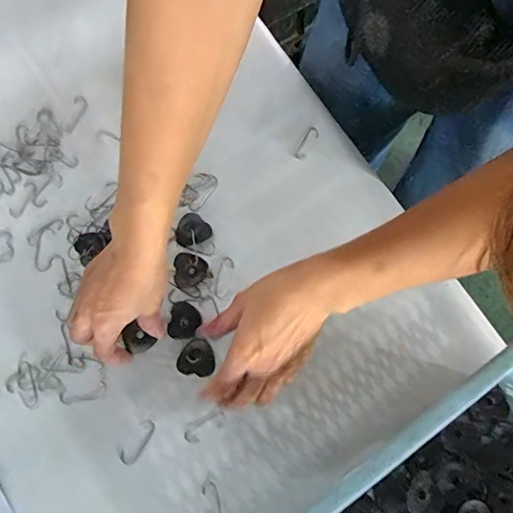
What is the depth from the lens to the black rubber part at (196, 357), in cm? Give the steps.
Edges: (198, 337), (198, 376)
Actual span across the line of sight ≈ 3.8 cm
Span in pixels = 376 - 337 = 39 px
Focal length ≈ 470 px
Depth = focal length * actual span / span in pixels = 470 * 3.8 / 39 = 45.8 cm
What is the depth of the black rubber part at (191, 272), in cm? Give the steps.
Edges: (185, 252), (185, 288)
Actual span across the line of sight ≈ 3.7 cm
Span in pixels = 288 - 252 = 36 px
Depth = focal length * actual span / span in pixels = 470 * 3.7 / 36 = 48.3 cm
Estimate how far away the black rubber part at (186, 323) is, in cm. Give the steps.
Edges: (184, 301), (184, 339)
Actual span across the line of sight ≈ 3.7 cm
Span in pixels = 339 - 301 = 38 px
Depth = focal length * actual span / span in pixels = 470 * 3.7 / 38 = 45.8 cm
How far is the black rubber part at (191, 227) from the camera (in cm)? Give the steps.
Edges: (174, 231), (212, 231)
Actual span across the line of sight ≈ 3.9 cm
Span in pixels = 212 - 174 = 38 px
Depth = focal length * actual span / span in pixels = 470 * 3.9 / 38 = 48.2 cm
